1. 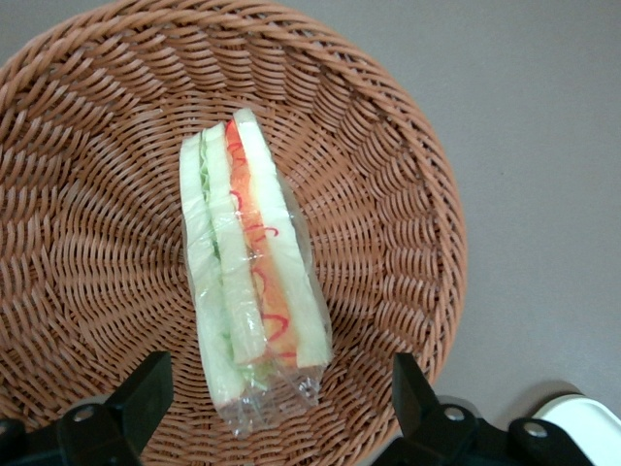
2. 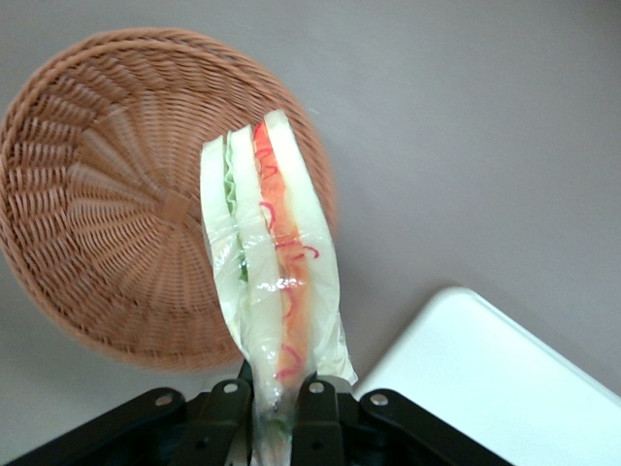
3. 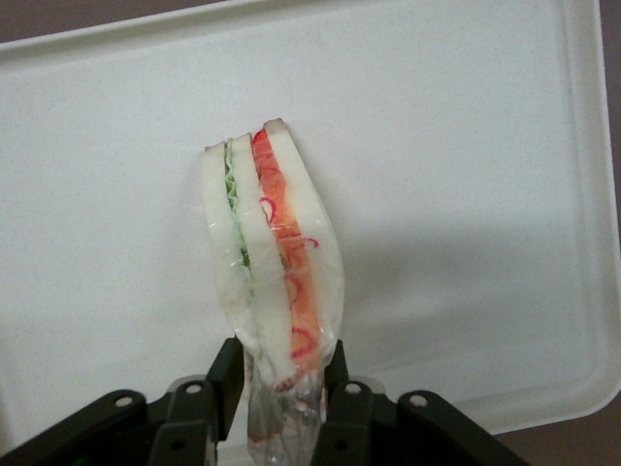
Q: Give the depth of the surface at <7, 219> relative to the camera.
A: Approx. 20.8 centimetres.
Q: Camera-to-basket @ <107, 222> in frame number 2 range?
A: Approx. 35.9 centimetres.
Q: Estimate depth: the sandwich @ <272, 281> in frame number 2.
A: Approx. 13.7 centimetres.
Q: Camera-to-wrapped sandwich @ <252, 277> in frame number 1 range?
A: Approx. 15.3 centimetres.
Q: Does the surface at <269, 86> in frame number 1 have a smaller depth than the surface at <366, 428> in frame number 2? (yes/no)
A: No.
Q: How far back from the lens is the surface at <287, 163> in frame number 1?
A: Approx. 23.6 centimetres.
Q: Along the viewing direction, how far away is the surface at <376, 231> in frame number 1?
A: Approx. 25.3 centimetres.
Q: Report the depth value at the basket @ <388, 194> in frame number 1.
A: Approx. 23.9 centimetres.
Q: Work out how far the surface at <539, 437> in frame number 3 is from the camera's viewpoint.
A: Approx. 23.8 centimetres.
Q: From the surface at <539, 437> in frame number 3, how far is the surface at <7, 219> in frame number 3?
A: Approx. 34.4 centimetres.
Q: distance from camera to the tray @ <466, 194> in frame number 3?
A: Approx. 21.7 centimetres.
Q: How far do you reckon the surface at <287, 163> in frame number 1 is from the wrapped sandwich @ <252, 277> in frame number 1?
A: Approx. 10.5 centimetres.
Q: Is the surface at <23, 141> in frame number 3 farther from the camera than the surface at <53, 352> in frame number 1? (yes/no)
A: No.
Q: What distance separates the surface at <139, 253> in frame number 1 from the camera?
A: Approx. 24.4 centimetres.
